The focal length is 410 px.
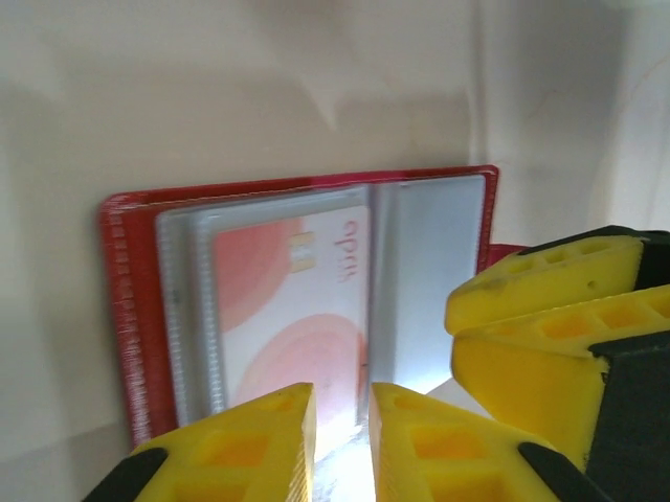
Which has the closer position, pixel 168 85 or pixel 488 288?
pixel 168 85

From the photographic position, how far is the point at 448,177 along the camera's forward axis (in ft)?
0.53

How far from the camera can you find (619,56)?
0.27 metres

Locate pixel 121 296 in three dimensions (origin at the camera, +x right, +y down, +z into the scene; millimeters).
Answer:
(-50, 11, 95)

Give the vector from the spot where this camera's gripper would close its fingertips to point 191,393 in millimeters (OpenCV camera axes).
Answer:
(-40, 3, 14)

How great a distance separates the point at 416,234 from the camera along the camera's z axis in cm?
15.5

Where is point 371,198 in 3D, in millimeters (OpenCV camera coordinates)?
(12, -17, 136)

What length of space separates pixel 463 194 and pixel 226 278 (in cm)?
10.4

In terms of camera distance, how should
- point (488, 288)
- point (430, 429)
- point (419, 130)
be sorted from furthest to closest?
point (419, 130), point (488, 288), point (430, 429)

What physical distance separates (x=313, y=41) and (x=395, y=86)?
3.7 cm

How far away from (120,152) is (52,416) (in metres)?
0.06

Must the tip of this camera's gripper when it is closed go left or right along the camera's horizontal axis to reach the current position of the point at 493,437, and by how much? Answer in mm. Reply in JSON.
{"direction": "right", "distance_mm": 24}

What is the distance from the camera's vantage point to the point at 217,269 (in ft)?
0.33

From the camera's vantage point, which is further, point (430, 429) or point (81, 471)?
point (81, 471)

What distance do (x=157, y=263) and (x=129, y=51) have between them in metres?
0.05

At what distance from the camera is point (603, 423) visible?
85mm

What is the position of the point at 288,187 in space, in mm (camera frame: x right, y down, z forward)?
(-14, -18, 121)

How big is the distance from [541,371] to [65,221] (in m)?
0.11

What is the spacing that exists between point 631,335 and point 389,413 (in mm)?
56

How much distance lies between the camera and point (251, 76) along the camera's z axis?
10.7 cm

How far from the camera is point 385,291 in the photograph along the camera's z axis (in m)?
0.15

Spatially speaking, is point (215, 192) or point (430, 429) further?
point (215, 192)

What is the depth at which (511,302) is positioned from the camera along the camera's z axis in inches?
5.29

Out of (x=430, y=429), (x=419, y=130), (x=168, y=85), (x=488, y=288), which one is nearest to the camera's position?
(x=430, y=429)

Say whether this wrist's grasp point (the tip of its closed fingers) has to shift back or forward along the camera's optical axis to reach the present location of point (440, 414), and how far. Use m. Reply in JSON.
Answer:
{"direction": "back", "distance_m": 0.020}

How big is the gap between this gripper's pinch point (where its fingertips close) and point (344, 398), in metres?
0.05

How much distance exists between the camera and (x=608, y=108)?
0.899ft
